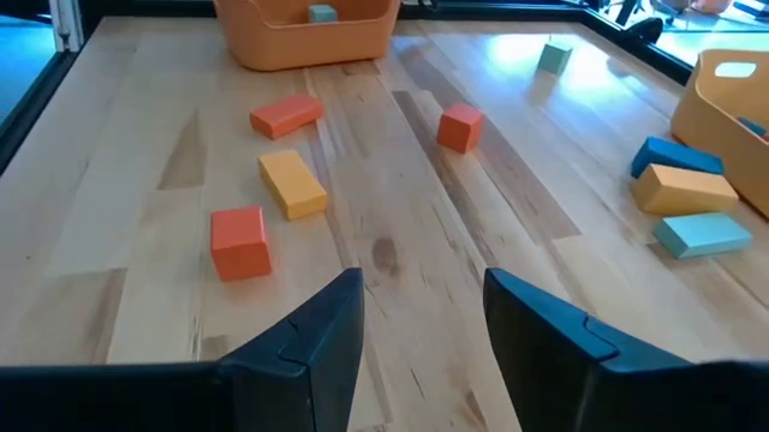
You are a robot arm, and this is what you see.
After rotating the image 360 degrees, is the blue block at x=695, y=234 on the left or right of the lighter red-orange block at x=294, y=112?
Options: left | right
right
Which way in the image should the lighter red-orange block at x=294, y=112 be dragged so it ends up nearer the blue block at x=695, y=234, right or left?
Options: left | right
right
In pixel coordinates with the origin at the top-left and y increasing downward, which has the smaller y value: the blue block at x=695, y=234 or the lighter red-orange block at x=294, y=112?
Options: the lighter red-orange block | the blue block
the lighter red-orange block
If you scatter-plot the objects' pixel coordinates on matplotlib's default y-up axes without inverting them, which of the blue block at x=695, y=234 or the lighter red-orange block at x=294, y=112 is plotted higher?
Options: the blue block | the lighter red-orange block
the blue block
